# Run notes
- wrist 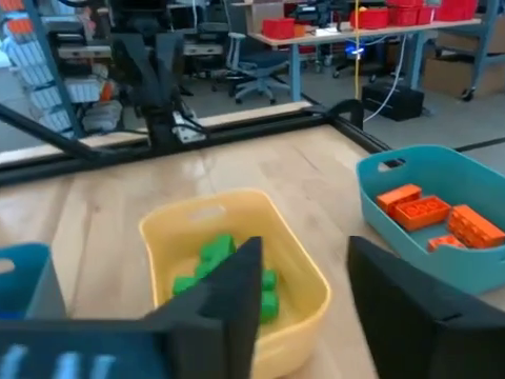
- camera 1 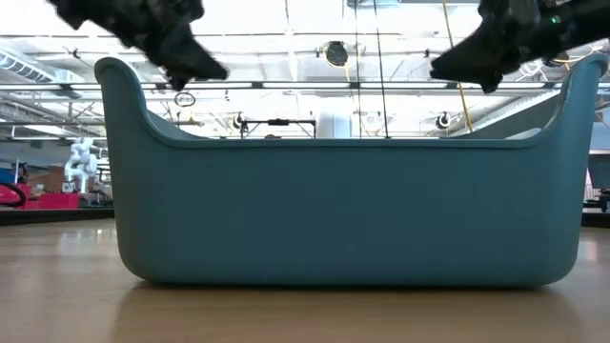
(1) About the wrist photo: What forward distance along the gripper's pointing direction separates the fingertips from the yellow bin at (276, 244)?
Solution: 9.4 inches
